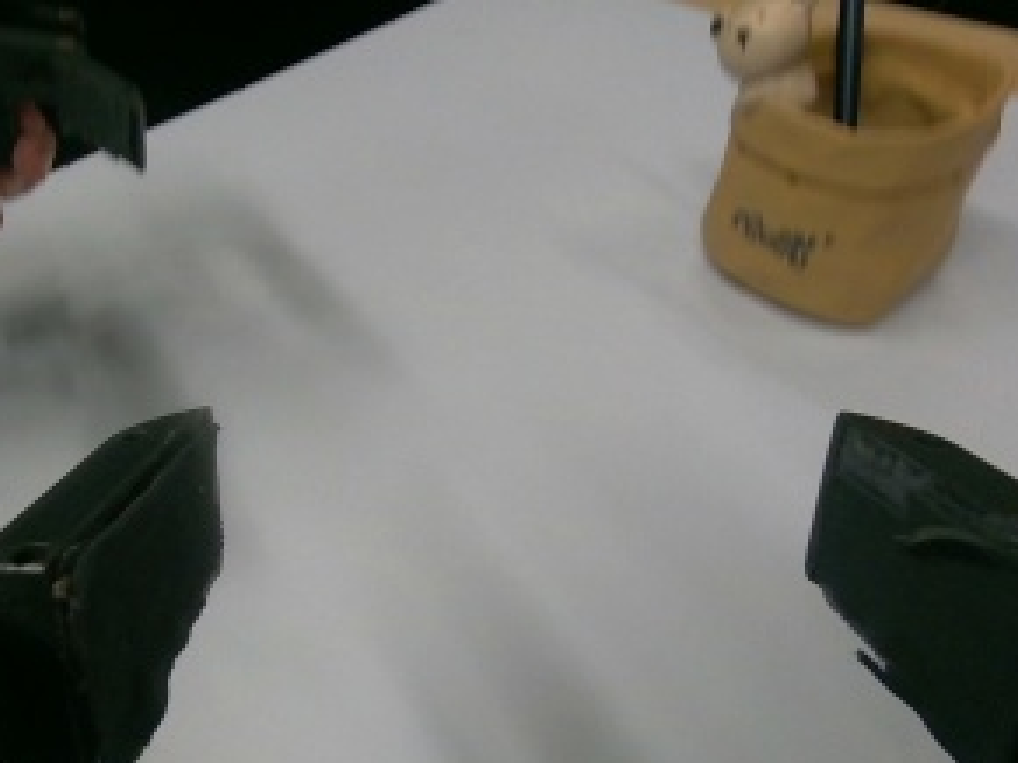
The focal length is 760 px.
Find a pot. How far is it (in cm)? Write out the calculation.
Position in the image: (848, 173)
Edges: (733, 116), (958, 212)
Apparent size = √((958 - 733)² + (212 - 116)²) = 245 px
Physical size ≈ 7.7 cm
Distance = focal length × physical size / apparent size = 760 × 7.7 / 245 = 23.9 cm
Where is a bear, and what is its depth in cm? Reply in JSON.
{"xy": [767, 43], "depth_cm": 22.9}
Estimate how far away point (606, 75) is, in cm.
43.4
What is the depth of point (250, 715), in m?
0.219
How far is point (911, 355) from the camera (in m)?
0.259
